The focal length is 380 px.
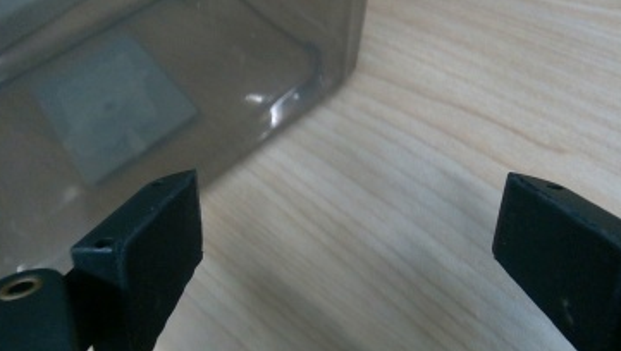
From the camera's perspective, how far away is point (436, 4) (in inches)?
7.01

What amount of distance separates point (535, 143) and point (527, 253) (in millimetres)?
73

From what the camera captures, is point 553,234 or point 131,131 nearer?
point 553,234

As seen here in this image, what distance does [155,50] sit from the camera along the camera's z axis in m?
0.179

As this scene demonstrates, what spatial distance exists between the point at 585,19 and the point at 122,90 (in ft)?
0.685

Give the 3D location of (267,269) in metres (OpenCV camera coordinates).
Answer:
(-0.014, 0.031, 0.123)

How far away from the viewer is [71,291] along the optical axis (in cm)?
6.2

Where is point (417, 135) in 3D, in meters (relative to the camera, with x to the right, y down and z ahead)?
(0.041, -0.015, 0.142)

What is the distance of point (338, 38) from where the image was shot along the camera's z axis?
0.172 meters

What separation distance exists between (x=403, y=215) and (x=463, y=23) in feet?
0.332

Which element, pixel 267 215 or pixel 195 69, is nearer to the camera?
pixel 267 215

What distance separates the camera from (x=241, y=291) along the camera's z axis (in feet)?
0.392

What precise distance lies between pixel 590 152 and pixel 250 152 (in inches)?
4.88

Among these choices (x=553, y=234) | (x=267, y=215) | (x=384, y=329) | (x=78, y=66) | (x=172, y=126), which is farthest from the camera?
(x=78, y=66)

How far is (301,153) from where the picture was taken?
14.3 cm

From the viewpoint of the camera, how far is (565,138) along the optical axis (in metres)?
0.136

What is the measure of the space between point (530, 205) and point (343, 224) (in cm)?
6.1

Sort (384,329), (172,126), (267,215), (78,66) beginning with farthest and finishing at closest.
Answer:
(78,66)
(172,126)
(267,215)
(384,329)

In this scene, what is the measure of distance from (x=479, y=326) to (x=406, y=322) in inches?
0.81

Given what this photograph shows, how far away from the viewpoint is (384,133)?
0.473 ft

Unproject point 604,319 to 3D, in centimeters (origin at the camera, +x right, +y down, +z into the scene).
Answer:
(4.9, 2.4, 6.2)

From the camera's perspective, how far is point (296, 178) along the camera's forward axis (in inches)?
5.43

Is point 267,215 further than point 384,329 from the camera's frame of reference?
Yes
